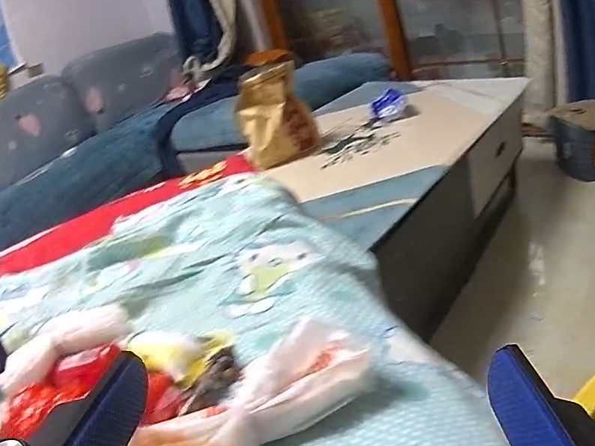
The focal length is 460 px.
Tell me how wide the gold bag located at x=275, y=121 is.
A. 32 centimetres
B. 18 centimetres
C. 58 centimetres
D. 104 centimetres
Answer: B.
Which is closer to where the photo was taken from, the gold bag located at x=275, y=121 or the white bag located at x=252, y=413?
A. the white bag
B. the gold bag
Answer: A.
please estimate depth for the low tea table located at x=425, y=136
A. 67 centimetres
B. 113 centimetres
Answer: B.
